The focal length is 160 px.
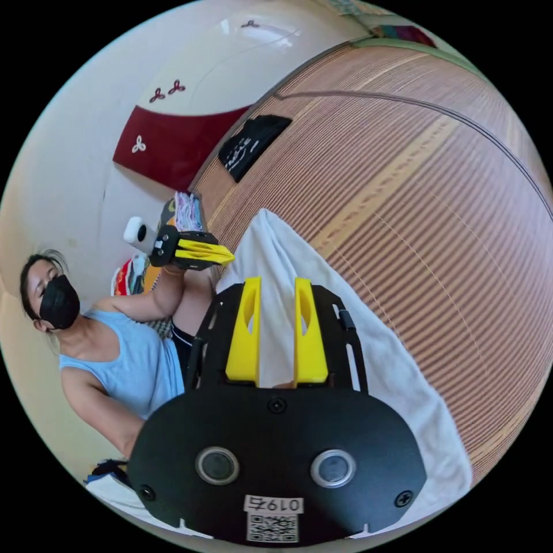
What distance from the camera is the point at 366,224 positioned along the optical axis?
0.241 meters

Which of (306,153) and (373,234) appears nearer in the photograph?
(373,234)

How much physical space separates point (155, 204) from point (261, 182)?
1.299 metres

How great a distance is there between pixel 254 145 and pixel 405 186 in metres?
0.749

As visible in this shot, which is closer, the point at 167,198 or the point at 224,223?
the point at 224,223

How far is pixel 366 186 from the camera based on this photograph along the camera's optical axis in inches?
9.73

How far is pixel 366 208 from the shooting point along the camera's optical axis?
0.796ft

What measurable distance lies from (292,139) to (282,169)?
16.3 centimetres

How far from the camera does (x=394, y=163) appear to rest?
0.209 metres

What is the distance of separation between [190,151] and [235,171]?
2.137ft

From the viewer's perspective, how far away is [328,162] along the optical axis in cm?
32.1

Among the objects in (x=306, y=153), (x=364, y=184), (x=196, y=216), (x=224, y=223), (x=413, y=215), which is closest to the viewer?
(x=413, y=215)

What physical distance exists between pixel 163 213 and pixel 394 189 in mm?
1236

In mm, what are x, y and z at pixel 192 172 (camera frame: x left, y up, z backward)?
(687, 850, -1013)

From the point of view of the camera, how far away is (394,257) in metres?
0.202

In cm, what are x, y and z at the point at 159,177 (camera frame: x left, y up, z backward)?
(95.7, 81.3, -92.6)

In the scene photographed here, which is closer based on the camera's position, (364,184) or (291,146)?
(364,184)

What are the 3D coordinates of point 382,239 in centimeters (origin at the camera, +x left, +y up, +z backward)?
(-16.1, 6.2, -21.9)

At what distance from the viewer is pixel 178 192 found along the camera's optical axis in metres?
1.073

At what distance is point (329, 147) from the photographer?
0.327m

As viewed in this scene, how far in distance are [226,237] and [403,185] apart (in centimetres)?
59.1

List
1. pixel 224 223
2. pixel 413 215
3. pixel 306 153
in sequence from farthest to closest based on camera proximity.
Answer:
pixel 224 223 > pixel 306 153 > pixel 413 215

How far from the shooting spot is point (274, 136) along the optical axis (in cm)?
55.5
